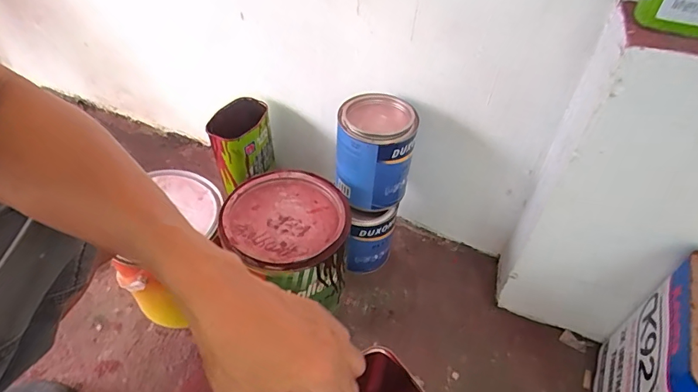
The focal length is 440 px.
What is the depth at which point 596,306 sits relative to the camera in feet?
1.94

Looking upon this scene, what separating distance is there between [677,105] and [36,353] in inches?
23.63

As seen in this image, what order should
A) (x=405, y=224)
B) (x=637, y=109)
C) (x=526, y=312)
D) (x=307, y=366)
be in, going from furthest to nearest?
(x=405, y=224) > (x=526, y=312) > (x=637, y=109) > (x=307, y=366)

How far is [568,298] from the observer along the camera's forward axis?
1.976 feet

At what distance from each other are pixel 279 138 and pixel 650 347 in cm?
59.8

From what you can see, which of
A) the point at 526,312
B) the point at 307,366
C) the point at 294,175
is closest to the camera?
the point at 307,366

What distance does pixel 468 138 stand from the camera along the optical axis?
24.36 inches

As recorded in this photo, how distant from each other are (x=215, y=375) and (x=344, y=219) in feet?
0.96

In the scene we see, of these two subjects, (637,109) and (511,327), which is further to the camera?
(511,327)

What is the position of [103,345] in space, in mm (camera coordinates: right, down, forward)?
(-344, 210, 616)

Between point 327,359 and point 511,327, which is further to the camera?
point 511,327

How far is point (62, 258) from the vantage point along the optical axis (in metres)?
0.35

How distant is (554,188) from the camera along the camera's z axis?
522 mm

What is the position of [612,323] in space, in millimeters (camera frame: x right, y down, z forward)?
(362, 175, 605)

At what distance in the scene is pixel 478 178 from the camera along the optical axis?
2.173 feet

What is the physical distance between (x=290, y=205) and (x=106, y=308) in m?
0.33

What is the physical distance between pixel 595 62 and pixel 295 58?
1.317 feet

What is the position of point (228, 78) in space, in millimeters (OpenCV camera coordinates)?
(-205, -199, 747)

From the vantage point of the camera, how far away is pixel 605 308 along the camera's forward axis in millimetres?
585

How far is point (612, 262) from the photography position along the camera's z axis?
1.764 feet

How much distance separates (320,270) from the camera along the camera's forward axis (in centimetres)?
52.0

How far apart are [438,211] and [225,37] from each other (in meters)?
0.45

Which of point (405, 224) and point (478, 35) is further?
point (405, 224)
